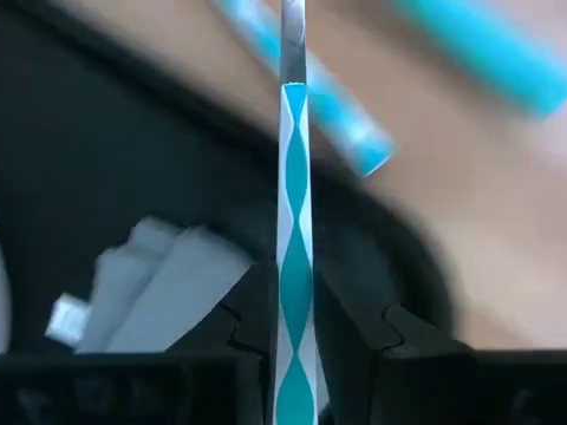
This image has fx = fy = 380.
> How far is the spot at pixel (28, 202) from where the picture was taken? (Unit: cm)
21.0
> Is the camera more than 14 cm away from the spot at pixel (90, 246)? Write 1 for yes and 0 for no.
1
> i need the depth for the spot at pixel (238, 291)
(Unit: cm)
8.0
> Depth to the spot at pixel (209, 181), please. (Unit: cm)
19.3
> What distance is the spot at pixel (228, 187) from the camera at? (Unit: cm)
19.2
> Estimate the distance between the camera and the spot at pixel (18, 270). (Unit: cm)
22.0
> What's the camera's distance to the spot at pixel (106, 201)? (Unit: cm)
20.3
